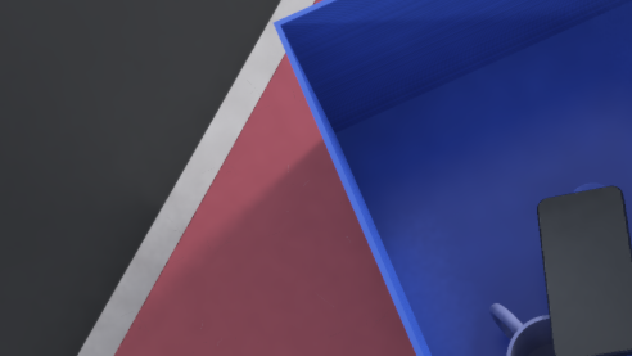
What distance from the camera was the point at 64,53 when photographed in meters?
1.654

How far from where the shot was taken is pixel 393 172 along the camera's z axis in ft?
4.020

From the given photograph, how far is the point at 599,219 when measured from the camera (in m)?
1.086

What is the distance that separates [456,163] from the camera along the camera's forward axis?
1.216m

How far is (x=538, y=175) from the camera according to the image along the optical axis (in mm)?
1198

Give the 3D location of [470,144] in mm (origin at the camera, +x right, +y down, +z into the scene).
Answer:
(135, -29, 1220)

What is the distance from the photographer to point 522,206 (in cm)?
119.1

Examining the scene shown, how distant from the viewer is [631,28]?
1.227m

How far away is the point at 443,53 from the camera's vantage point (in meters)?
1.190

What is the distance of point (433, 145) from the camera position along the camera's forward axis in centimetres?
122.7
